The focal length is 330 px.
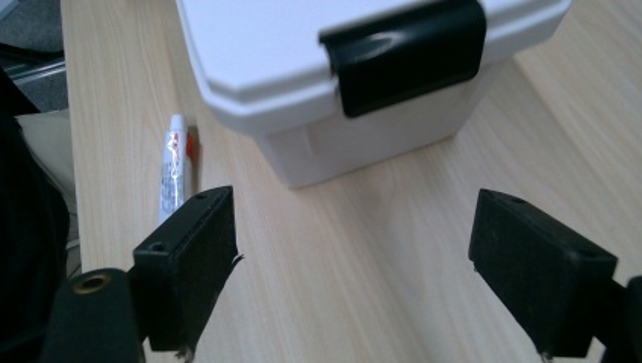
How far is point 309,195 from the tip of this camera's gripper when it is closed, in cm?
15.7

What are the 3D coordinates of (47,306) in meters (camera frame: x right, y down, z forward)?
(-0.267, 0.122, 0.319)

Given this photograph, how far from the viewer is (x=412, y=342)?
0.734ft

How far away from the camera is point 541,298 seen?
72mm

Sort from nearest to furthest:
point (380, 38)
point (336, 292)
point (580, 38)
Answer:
point (380, 38), point (336, 292), point (580, 38)

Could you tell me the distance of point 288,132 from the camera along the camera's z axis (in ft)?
0.561

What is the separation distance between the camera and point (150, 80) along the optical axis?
32.4cm

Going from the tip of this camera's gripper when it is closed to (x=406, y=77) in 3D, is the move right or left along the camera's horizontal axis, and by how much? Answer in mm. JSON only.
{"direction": "right", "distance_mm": 28}

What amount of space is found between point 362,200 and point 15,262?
333 mm

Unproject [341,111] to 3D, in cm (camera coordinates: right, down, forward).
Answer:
(1.0, -3.5, 16.3)

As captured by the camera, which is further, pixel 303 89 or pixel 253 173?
pixel 253 173

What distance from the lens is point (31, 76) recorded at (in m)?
1.228

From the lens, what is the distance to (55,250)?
1.111ft

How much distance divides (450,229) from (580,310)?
18.9cm

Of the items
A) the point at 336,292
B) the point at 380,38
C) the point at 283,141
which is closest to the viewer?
the point at 380,38

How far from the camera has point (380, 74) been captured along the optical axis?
0.138 m

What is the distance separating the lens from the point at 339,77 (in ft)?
0.442

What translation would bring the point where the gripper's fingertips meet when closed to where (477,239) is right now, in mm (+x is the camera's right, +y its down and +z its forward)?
(37, 11, -17)

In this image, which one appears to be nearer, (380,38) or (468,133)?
(380,38)

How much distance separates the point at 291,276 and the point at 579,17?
35.9 centimetres

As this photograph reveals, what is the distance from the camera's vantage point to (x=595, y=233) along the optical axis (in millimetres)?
241

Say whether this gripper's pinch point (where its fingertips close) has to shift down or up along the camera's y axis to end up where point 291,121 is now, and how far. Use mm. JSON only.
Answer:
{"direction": "up", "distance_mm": 34}

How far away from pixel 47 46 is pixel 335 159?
5.230ft

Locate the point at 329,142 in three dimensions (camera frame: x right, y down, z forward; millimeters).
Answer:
(5, -23, 200)

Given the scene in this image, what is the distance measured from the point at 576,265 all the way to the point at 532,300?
16 millimetres

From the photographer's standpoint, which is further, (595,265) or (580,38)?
(580,38)

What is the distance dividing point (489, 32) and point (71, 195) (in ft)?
1.470
